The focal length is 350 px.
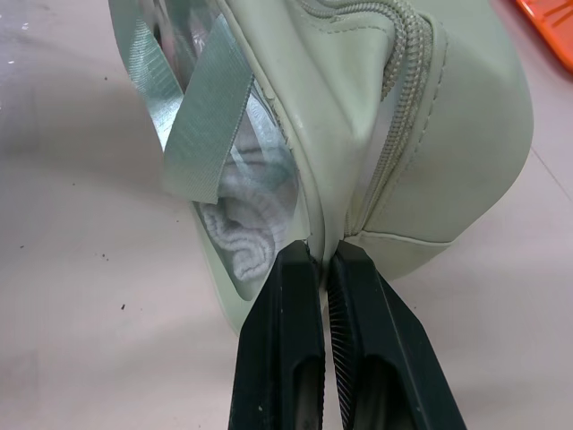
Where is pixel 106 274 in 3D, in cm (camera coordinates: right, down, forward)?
(-10.3, 3.5, 20.7)

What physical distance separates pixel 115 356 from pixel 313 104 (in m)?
0.178

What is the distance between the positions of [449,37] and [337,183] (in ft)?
0.139

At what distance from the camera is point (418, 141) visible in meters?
0.091

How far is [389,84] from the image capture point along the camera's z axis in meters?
0.083

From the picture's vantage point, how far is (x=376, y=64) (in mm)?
80

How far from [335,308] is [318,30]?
0.226 ft

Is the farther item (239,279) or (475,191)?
(239,279)

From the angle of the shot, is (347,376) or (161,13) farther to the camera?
(161,13)

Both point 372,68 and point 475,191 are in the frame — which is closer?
point 372,68

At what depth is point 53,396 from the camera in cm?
17.7

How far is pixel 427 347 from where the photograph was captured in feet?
0.207

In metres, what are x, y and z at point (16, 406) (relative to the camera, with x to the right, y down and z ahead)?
(-0.132, 0.096, 0.174)

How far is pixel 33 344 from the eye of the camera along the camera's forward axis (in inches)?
7.36

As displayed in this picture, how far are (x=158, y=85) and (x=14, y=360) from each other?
0.532 ft

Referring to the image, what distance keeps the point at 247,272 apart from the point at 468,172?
0.352ft

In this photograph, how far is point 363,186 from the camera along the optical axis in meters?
0.095

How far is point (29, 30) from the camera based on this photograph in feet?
0.963

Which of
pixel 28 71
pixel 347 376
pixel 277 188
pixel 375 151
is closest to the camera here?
pixel 347 376

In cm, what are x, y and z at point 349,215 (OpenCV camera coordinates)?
(1.9, 0.0, 10.1)

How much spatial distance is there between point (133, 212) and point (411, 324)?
0.652ft

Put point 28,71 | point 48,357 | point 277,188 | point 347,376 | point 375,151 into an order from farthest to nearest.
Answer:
point 28,71 > point 48,357 > point 277,188 > point 375,151 > point 347,376

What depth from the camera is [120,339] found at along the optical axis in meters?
0.191
